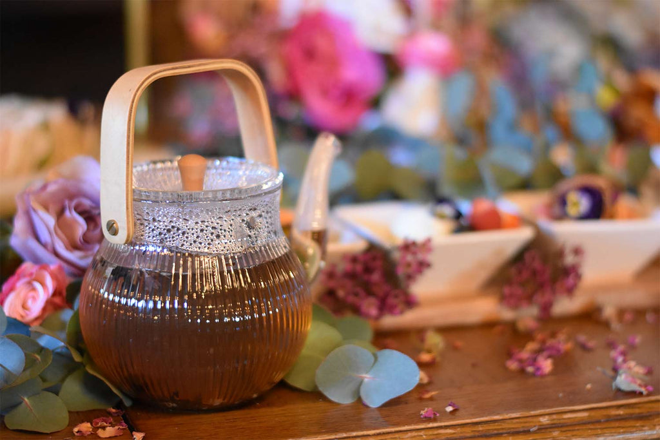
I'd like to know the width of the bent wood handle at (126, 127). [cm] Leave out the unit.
9.5
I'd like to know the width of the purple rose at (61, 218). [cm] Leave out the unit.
6.7
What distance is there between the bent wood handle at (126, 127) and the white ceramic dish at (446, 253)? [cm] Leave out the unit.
28.4
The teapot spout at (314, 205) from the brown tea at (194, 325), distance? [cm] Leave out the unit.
13.5
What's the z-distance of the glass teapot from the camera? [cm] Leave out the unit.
58.8
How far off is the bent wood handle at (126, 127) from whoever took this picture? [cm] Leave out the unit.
56.6
